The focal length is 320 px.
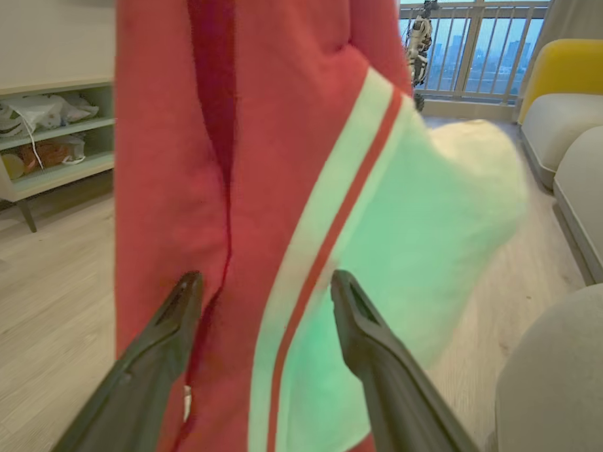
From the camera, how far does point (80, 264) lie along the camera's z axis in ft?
3.314

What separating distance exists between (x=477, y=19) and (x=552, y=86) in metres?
1.306

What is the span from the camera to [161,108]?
106 millimetres

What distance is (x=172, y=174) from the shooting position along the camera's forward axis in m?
0.113

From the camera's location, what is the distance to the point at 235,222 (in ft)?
0.411

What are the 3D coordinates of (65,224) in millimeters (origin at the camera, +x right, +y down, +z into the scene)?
(-982, -7, 1261)

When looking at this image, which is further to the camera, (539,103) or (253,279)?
(539,103)

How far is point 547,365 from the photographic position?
0.422 m

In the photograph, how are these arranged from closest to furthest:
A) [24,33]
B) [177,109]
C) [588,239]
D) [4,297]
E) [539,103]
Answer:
1. [177,109]
2. [4,297]
3. [588,239]
4. [24,33]
5. [539,103]

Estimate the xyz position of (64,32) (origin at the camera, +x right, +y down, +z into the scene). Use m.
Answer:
(-1.121, -0.925, 1.425)

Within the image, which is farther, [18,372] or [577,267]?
[577,267]

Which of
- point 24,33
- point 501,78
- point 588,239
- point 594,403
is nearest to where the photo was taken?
point 594,403

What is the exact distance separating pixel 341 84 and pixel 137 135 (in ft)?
0.231

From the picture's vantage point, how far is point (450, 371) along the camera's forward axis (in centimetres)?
72.7

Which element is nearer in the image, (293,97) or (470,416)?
(293,97)

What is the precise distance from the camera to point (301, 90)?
0.108m

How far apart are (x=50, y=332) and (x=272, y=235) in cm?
91.7

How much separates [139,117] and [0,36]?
177.0cm

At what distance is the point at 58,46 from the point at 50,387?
1.561m

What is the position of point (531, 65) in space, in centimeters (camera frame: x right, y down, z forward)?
(210.8, -147.4, 321.5)

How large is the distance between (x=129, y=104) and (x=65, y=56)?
6.197 feet

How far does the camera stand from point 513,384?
0.492 m

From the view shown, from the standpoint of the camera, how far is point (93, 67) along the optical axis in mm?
1585
